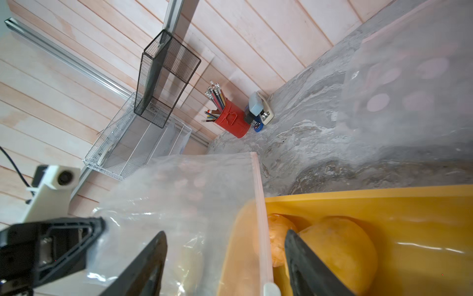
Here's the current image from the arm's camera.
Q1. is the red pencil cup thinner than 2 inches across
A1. No

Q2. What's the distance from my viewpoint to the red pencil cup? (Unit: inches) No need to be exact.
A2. 23

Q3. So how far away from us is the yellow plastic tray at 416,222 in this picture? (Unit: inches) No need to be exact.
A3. 6

